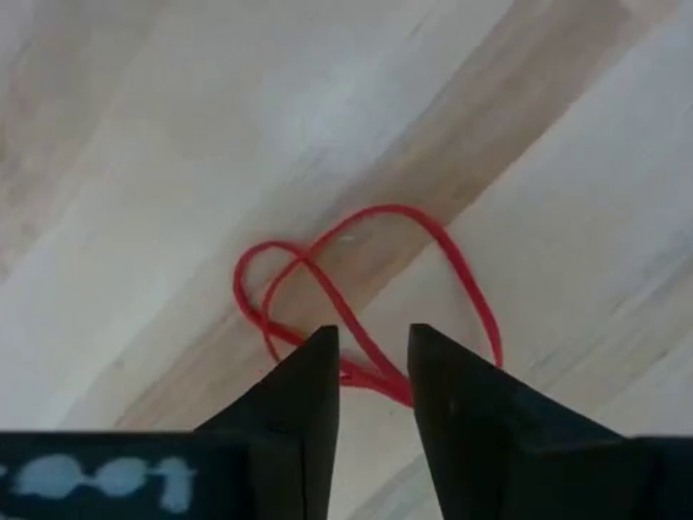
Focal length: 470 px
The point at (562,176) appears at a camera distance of 12.3 centimeters.
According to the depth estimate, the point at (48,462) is 3.4 centimeters from the camera.
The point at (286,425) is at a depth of 6.1 centimeters.
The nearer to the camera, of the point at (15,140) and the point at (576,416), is the point at (576,416).
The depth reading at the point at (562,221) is 12.4 centimeters.
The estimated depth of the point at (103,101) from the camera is 13.5 centimeters.
